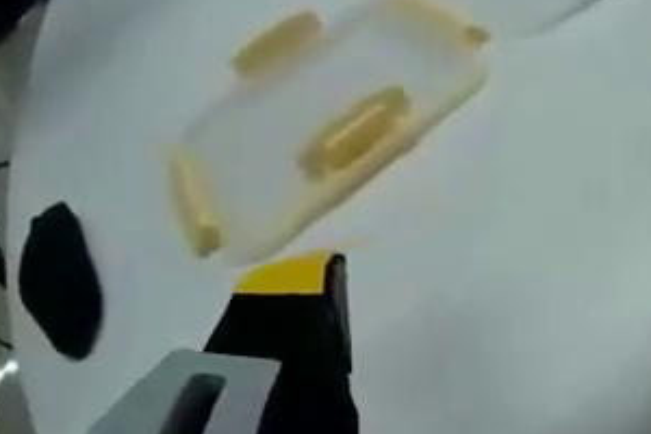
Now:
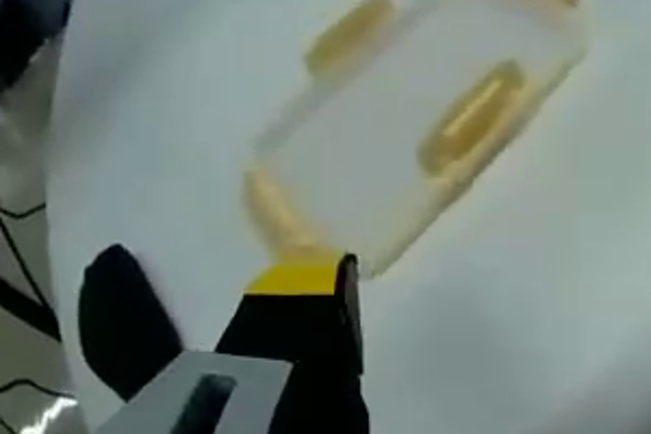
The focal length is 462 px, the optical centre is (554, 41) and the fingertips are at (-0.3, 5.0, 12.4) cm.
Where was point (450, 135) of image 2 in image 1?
[329, 148]
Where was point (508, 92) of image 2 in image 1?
[391, 115]
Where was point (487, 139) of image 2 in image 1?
[370, 154]
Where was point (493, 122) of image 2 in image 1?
[376, 140]
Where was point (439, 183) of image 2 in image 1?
[321, 188]
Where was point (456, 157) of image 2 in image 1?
[337, 167]
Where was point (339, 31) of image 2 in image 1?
[267, 40]
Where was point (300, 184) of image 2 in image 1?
[215, 173]
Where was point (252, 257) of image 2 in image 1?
[168, 230]
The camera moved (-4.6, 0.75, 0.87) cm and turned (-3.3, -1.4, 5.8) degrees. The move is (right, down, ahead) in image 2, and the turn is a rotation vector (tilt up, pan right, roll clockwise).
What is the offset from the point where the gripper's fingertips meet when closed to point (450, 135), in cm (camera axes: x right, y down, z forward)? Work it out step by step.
Match in image 1: (329, 148)
Lens distortion: too large to triangulate
Depth ≈ 17.2 cm
Right of the camera ≈ -4.0 cm
Down from the camera ≈ 3.6 cm
From the fingertips = (right, down, depth) - fingertips = (-4.0, 3.6, 17.2) - (-0.3, 5.0, 12.4) = (-3.7, -1.4, 4.8) cm
If I closed now, would that point be between the fingertips? no
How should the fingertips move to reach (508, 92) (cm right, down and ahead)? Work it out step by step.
Match in image 1: (391, 115)
Lens distortion: too large to triangulate
Depth ≈ 19.4 cm
Right of the camera = (x - centre x) · depth / focal length = (508 - 554) · 19.4 / 462 = -1.9 cm
Down from the camera = (y - centre y) · depth / focal length = (92 - 41) · 19.4 / 462 = 2.1 cm
From the fingertips = (right, down, depth) - fingertips = (-1.9, 2.1, 19.4) - (-0.3, 5.0, 12.4) = (-1.6, -2.9, 7.0) cm
If I closed now, would that point be between the fingertips? no
